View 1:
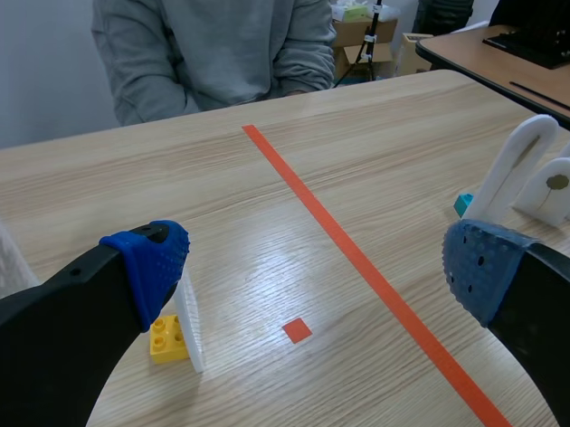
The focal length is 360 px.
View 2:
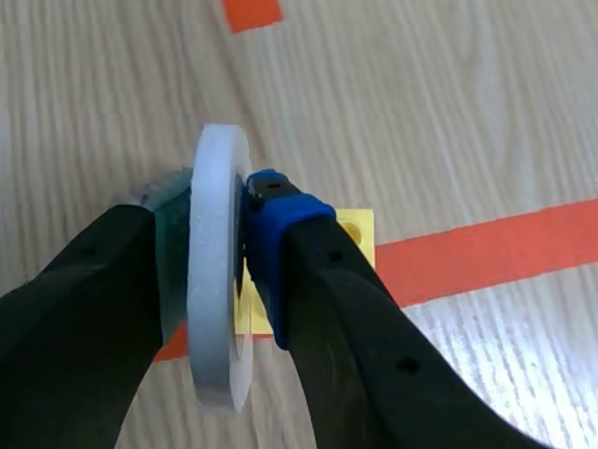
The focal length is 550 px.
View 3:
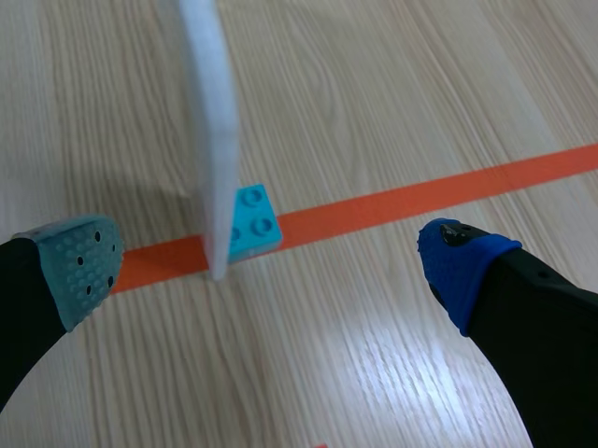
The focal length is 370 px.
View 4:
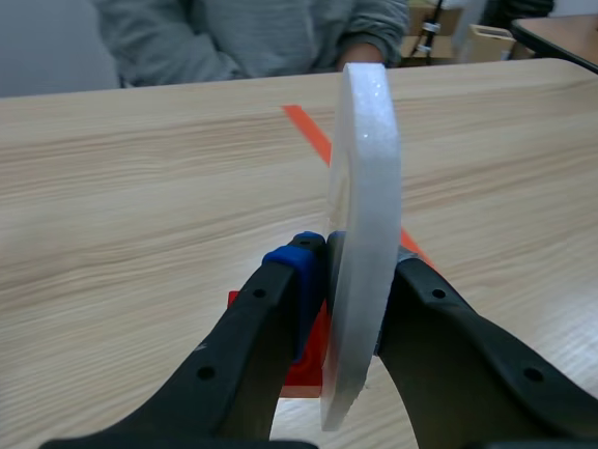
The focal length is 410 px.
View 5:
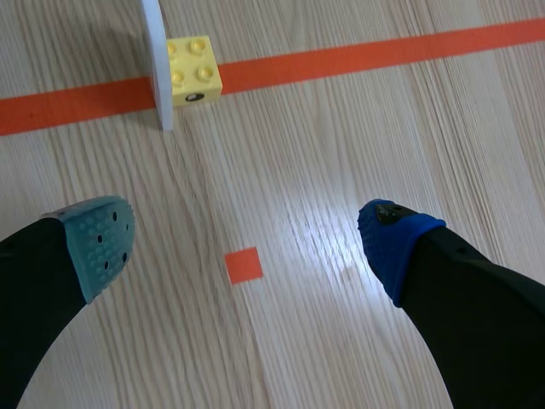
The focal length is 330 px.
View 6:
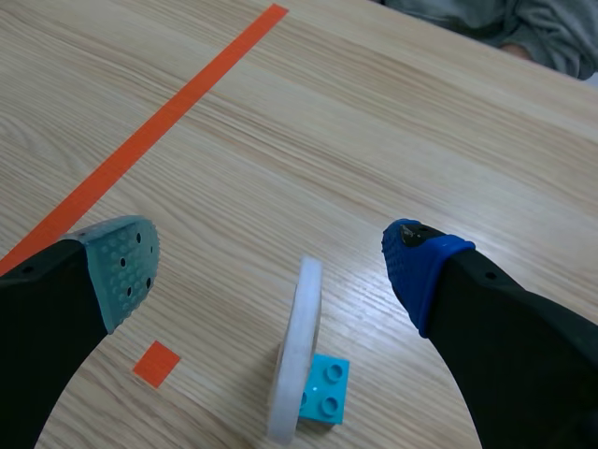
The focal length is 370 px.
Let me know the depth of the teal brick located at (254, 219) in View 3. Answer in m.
Approximately 0.182 metres.
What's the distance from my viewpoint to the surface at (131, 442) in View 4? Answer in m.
Approximately 0.057 metres.
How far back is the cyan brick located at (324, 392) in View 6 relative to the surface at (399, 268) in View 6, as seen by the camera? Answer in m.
Approximately 0.072 metres.
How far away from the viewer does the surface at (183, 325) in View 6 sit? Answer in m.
Approximately 0.221 metres.
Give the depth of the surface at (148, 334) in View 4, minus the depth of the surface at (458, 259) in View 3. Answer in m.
0.127 metres.
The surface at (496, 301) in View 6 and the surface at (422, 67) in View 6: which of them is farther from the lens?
The surface at (422, 67) in View 6.
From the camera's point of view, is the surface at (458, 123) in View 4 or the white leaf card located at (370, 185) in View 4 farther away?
The surface at (458, 123) in View 4.
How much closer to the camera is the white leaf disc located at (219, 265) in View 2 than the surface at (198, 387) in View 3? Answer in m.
0.082 metres.
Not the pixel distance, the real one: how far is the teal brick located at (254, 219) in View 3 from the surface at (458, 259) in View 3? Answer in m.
Approximately 0.110 metres.
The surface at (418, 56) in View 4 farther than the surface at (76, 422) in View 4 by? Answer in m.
Approximately 1.628 metres.
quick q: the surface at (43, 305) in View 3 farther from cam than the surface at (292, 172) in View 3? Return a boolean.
False
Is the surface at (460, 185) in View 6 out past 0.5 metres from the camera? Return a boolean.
False
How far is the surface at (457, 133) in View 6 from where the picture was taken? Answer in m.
Approximately 0.309 metres.
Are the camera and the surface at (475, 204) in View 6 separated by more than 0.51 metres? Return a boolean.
False
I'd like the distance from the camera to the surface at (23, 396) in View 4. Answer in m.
Approximately 0.191 metres.
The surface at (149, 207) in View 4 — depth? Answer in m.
Approximately 0.290 metres.
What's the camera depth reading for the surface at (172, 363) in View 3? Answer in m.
Approximately 0.172 metres.
